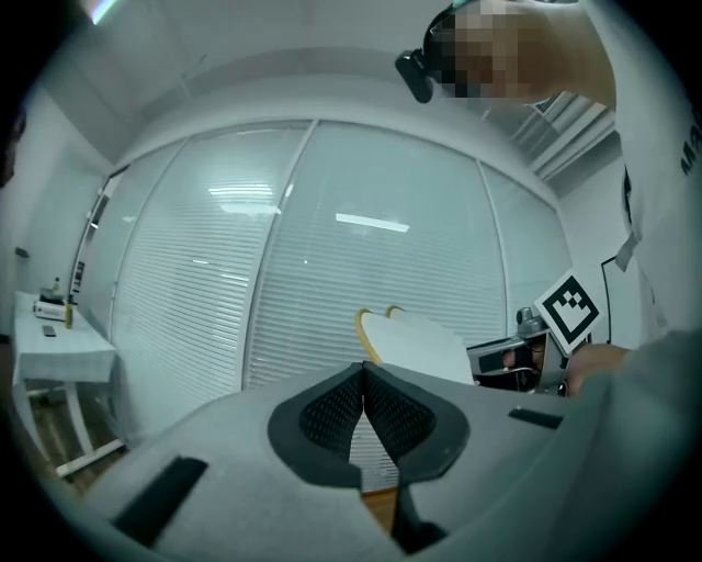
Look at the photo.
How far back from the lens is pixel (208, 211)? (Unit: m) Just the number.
0.567
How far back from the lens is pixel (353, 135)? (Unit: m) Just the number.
0.752
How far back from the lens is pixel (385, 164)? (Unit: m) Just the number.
0.717
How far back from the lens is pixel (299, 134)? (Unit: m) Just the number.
0.716
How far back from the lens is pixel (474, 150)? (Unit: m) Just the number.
0.834
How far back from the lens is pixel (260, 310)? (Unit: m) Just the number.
0.520
